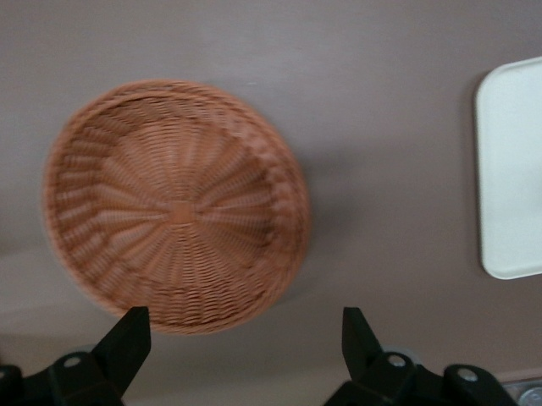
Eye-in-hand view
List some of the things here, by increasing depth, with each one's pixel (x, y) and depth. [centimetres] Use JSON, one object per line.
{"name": "white rectangular tray", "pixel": [509, 104], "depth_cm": 37.3}
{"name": "brown wicker basket", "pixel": [177, 200], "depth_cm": 39.6}

